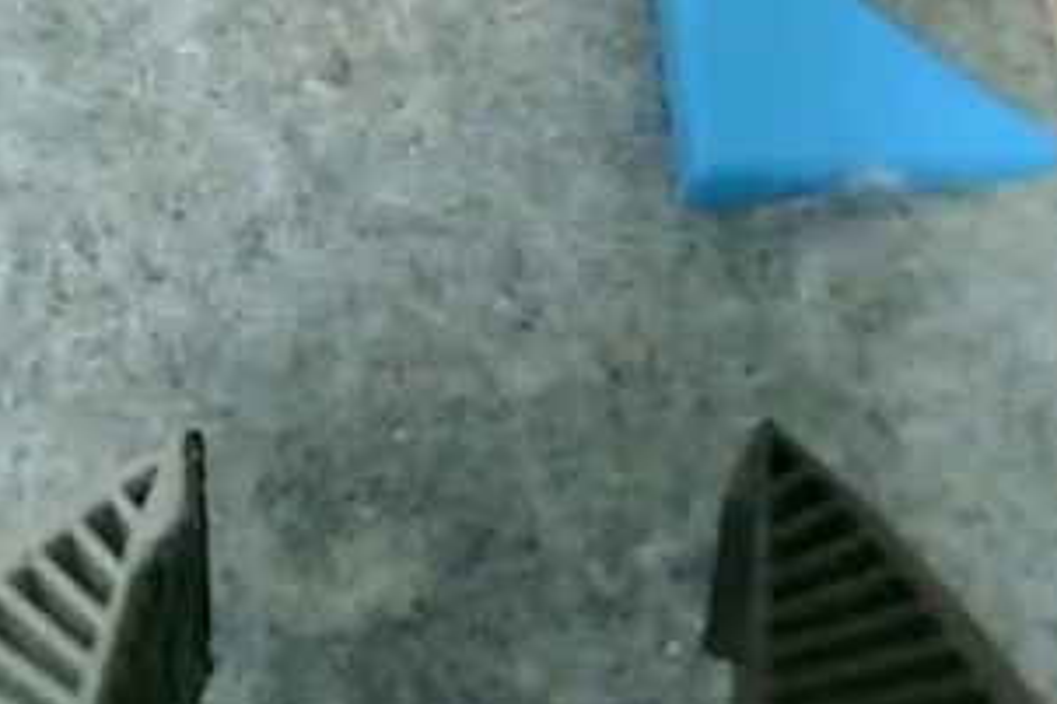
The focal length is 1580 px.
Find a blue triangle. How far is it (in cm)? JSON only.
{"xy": [803, 64], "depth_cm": 14.7}
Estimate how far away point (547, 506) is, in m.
0.15
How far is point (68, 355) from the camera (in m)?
0.15
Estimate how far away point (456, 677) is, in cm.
14.4
